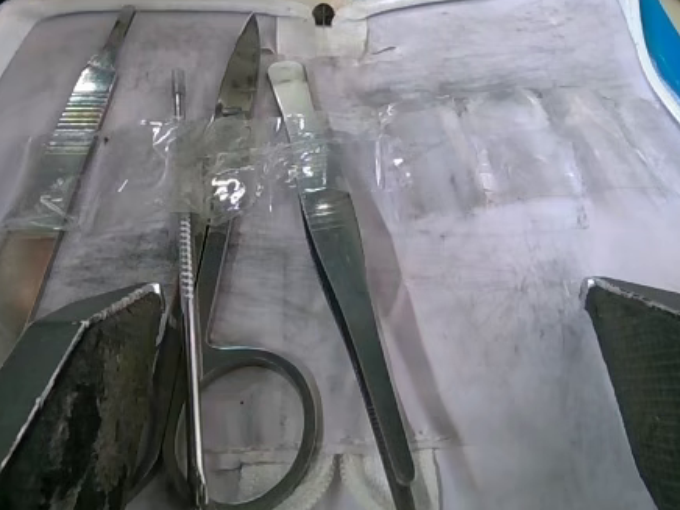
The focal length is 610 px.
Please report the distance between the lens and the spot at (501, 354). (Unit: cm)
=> approx. 9.3 cm
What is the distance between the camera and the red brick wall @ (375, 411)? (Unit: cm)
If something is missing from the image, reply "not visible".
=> not visible
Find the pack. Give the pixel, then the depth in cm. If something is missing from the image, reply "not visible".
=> (440, 269), 10.4 cm
